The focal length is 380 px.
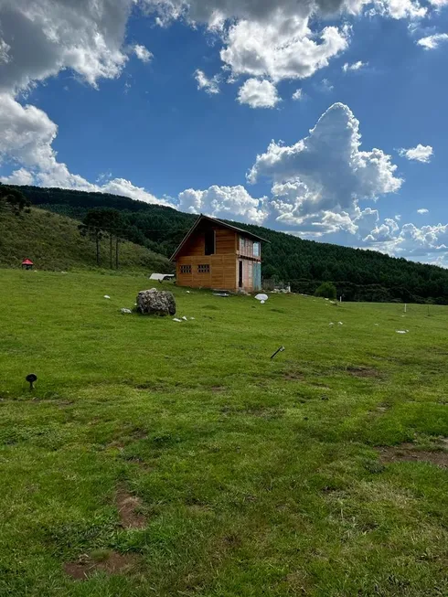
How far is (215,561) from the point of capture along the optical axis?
4.42 metres

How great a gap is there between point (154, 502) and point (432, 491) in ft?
14.1

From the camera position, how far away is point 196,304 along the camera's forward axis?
31875 millimetres

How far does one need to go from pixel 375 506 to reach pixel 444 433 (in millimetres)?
4022

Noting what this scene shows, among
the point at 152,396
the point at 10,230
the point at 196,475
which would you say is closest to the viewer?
the point at 196,475

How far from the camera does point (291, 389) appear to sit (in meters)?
11.6

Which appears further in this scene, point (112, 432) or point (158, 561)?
point (112, 432)

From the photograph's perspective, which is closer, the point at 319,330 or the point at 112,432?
the point at 112,432

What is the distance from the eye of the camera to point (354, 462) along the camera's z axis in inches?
270

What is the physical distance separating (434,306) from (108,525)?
6310 centimetres

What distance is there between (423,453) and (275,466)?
320 centimetres

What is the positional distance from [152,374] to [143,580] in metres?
8.55

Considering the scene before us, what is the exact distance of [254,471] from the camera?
6410 mm

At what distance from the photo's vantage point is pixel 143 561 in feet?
14.7

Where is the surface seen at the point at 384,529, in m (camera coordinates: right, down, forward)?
(2.12, 3.06, 4.96)

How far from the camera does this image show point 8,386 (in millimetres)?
10789

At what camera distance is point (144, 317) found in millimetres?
22641

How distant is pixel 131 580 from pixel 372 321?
3160 centimetres

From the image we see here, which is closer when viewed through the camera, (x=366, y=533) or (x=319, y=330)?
(x=366, y=533)

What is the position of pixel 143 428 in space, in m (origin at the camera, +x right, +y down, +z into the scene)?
(-1.78, 2.86, 8.27)

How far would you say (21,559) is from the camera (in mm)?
4430

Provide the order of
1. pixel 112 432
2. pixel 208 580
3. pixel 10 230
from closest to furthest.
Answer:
pixel 208 580
pixel 112 432
pixel 10 230

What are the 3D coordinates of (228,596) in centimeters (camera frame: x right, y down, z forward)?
(4, 311, 392)
